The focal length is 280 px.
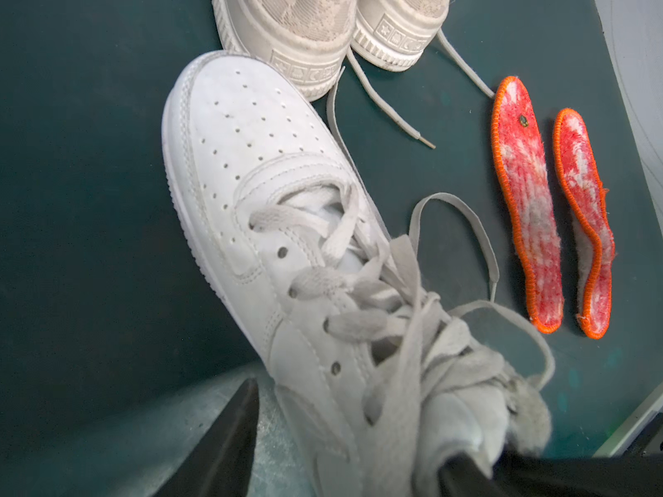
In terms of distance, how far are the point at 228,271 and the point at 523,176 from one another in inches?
10.71

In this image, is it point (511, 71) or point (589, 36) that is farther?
point (589, 36)

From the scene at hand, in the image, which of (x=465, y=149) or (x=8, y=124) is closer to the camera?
(x=8, y=124)

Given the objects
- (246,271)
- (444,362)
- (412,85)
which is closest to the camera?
(444,362)

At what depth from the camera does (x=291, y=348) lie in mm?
94

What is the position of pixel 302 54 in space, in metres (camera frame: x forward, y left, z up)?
(0.150, 0.016, 0.100)

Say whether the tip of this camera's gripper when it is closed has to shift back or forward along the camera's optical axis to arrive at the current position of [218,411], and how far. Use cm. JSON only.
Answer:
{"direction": "forward", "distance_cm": 4.7}

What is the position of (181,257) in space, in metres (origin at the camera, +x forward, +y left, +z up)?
(0.144, 0.078, -0.004)

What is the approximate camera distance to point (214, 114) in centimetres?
12.5

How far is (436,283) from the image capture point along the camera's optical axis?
215 millimetres

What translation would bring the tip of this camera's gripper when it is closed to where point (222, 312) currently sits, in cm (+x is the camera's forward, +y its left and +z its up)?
(5.3, 5.8, 1.6)

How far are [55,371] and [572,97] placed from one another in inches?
20.78

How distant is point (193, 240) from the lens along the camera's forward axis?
122mm

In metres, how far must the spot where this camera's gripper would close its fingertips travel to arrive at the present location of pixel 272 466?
0.09

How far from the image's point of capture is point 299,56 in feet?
0.50

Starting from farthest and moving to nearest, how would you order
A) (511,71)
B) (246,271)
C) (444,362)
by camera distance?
(511,71) → (246,271) → (444,362)

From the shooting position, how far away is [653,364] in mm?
348

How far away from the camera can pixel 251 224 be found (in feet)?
0.37

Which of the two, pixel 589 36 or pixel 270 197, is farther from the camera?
pixel 589 36

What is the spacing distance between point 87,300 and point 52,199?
0.150ft

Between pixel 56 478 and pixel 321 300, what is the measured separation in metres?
0.13

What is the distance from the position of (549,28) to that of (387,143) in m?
0.32

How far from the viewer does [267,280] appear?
10.4 centimetres

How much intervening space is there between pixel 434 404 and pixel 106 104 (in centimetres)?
18.6

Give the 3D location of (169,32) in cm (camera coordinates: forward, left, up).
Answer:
(15.3, 9.2, 11.4)

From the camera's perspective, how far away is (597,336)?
0.951ft

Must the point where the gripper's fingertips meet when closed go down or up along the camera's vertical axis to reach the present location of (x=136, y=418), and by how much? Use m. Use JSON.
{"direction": "down", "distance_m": 0.025}
